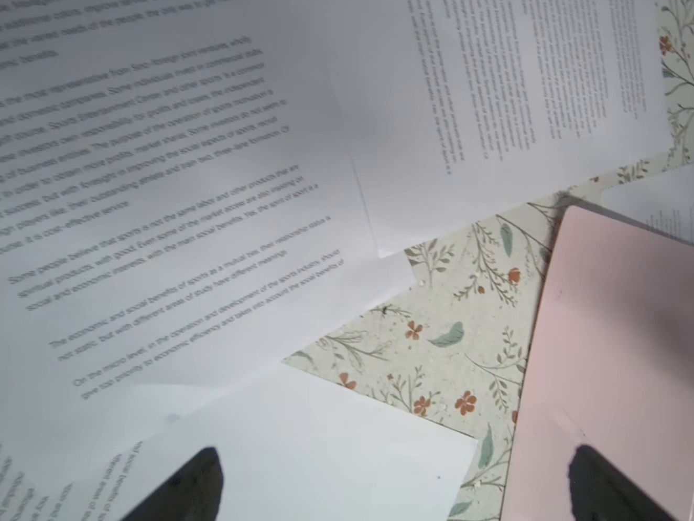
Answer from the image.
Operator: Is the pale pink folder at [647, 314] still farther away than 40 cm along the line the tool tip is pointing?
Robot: No.
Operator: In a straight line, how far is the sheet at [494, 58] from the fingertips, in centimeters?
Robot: Close to 24.5 cm.
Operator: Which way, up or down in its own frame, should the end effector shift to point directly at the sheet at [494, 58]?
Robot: Shift up.
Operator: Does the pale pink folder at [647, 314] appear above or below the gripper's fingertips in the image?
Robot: The pale pink folder at [647, 314] appears above the gripper's fingertips in the image.
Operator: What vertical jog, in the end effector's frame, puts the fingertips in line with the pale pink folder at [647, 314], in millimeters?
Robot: You'd move 95 mm down.
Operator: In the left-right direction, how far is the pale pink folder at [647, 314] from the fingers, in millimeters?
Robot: Around 236 mm right.
